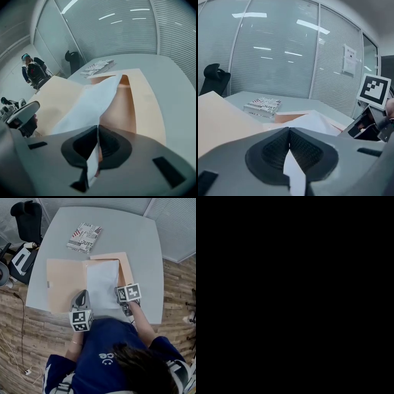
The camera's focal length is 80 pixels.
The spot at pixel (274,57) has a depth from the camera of eighty-one centimetres.
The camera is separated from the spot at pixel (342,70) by one hundred eleven centimetres.
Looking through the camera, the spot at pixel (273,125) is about thirty-two centimetres away.
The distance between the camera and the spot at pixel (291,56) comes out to eighty-six centimetres.
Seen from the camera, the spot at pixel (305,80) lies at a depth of ninety-eight centimetres.
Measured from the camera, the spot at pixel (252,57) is seventy-four centimetres away.
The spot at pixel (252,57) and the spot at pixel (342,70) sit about one hundred thirty-one centimetres from each other.
